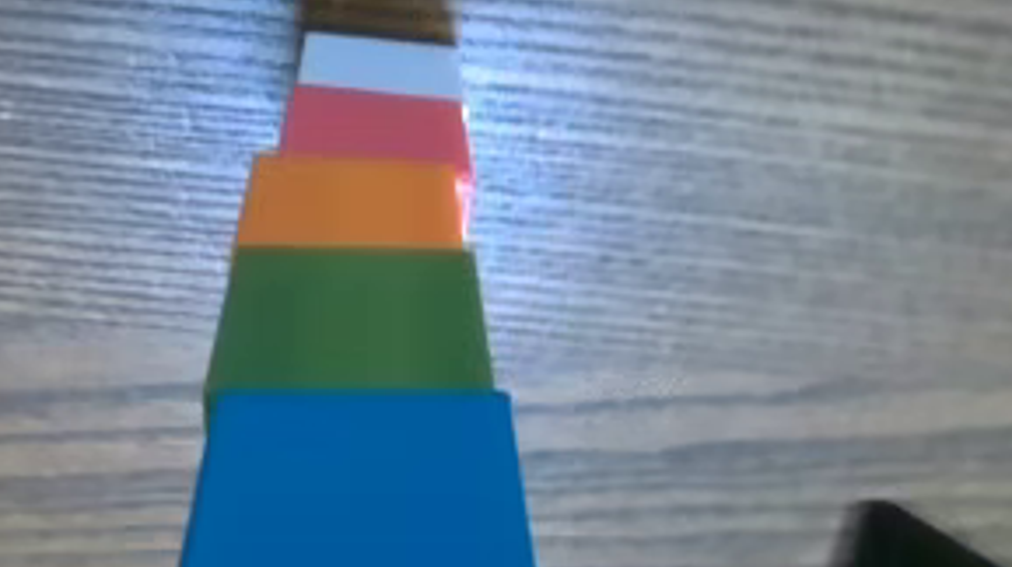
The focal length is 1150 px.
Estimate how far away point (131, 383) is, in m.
0.227
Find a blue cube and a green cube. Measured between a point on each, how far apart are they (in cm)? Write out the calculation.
Blue cube: at (337, 456), depth ~ 10.8 cm
Green cube: at (344, 316), depth ~ 12.3 cm
Difference across the image ~ 1.2 cm
Depth difference = 12.3 - 10.8 = 1.5 cm
Total distance = sqrt(difference across the image**2 + depth difference**2) = sqrt(1.2**2 + 1.5**2) = 1.9 cm
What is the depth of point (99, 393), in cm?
22.8
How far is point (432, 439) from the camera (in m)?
0.109
